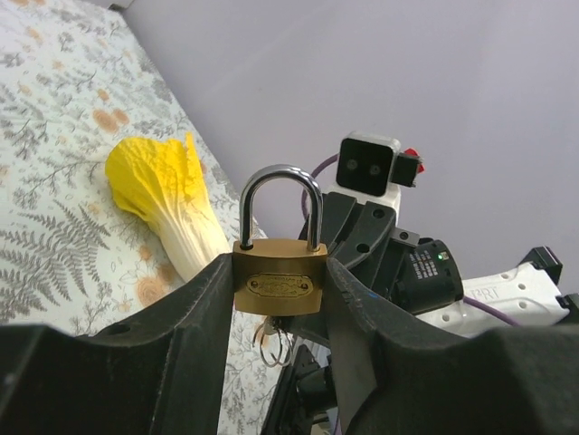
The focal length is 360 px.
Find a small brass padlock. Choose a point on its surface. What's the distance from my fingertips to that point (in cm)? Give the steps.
Where the fingertips would meet: pixel (279, 263), depth ≈ 14.9 cm
Small brass padlock: pixel (278, 272), depth ≈ 13.2 cm
Ahead = object depth - fingertip depth = 13.2 - 14.9 = -1.7 cm
Right of the fingertips ≈ 0.0 cm
Down from the fingertips ≈ 0.1 cm
Total distance = √(ahead² + right² + down²) = √((-1.7)² + 0.0² + 0.1²) = 1.7 cm
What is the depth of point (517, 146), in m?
0.648
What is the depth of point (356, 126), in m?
0.703
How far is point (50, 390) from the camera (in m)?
0.031
